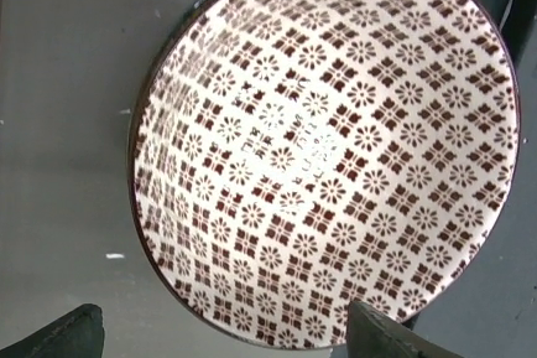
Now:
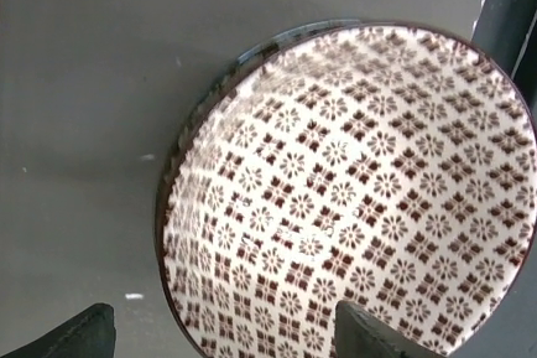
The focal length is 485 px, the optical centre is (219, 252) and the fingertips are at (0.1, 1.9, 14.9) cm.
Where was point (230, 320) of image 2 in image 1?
[207, 268]
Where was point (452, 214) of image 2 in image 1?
[432, 164]
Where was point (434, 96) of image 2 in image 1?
[412, 36]
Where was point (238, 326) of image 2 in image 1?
[215, 274]
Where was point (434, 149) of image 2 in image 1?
[414, 96]
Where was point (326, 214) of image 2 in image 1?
[307, 169]
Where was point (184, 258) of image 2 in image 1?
[157, 198]
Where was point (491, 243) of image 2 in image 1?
[471, 189]
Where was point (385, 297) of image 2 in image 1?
[366, 251]
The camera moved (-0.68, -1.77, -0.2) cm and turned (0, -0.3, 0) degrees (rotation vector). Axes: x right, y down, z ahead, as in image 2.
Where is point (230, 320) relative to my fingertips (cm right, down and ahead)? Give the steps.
Match in image 1: (207, 268)
Lens distortion: small
Without the rotation = (207, 268) rotated by (0, 0.3, 0) degrees = (210, 268)
Parallax in y = 268 - 320 = -52 px
Pixels from centre = 268 - 252 = 16 px
Depth = (focal length · move down - pixels from centre · move ahead) / parallax = (485 · (-1.77) - 16 · (-0.2)) / (-52) = (-858.45 - (-3.2)) / (-52) = -855.25 / (-52) = 16.4 cm
Right of the camera = (x - centre x) · depth / focal length = (230 - 219) · 16.4 / 485 = 0.4 cm
Down from the camera = (y - centre y) · depth / focal length = (320 - 252) · 16.4 / 485 = 2.3 cm
From the fingertips = (right, down, depth) - fingertips = (0.4, 2.3, 16.4) - (0.1, 1.9, 14.9) = (0.3, 0.4, 1.5) cm
Between the fingers? maybe
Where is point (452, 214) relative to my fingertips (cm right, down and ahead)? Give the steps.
Match in image 1: (432, 164)
Lens distortion: small
Without the rotation = (432, 164) rotated by (0, 0.3, 0) degrees = (435, 164)
Parallax in y = 164 - 214 = -50 px
Pixels from centre = 164 - 252 = -88 px
Depth = (focal length · move down - pixels from centre · move ahead) / parallax = (485 · (-1.77) - (-88) · (-0.2)) / (-50) = (-858.45 - 17.6) / (-50) = -876.05 / (-50) = 17.5 cm
Right of the camera = (x - centre x) · depth / focal length = (452 - 219) · 17.5 / 485 = 8.4 cm
Down from the camera = (y - centre y) · depth / focal length = (214 - 252) · 17.5 / 485 = -1.4 cm
From the fingertips = (right, down, depth) - fingertips = (8.4, -1.4, 17.5) - (0.1, 1.9, 14.9) = (8.3, -3.3, 2.6) cm
Between the fingers? no
